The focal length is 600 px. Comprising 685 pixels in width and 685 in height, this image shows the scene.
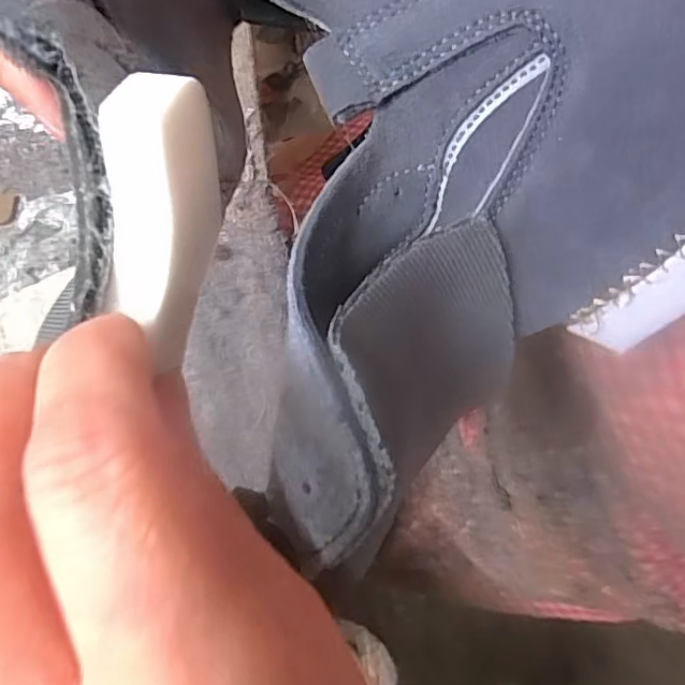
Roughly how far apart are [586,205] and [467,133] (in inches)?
1.46

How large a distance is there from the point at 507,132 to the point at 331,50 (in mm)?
48

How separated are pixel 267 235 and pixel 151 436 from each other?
0.27 metres

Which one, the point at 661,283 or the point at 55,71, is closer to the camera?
the point at 55,71

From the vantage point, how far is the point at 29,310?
1.088 ft

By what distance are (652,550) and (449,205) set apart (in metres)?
0.25

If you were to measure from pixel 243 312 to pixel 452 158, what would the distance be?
0.21 m

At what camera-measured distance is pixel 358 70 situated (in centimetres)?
13.8

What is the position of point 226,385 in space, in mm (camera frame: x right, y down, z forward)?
(-62, 18, 334)

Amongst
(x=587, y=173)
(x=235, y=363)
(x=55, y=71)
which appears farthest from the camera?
(x=235, y=363)

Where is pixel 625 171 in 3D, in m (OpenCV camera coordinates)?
(0.070, -0.044, 0.141)

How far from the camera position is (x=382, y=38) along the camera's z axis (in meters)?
0.14

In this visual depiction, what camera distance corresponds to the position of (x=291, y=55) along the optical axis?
68.4 cm

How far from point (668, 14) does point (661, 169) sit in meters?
0.04

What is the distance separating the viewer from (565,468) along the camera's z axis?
1.140ft

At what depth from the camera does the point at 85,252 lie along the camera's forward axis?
0.421 ft

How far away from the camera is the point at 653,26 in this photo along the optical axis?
0.407 ft

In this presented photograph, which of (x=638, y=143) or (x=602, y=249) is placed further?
(x=602, y=249)

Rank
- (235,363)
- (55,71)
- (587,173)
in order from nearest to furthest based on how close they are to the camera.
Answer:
(55,71), (587,173), (235,363)

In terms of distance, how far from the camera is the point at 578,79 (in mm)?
132

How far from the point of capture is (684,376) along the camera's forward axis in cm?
19.6

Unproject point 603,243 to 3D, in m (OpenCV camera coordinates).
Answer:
(0.070, -0.028, 0.156)

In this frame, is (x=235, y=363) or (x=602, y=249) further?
(x=235, y=363)
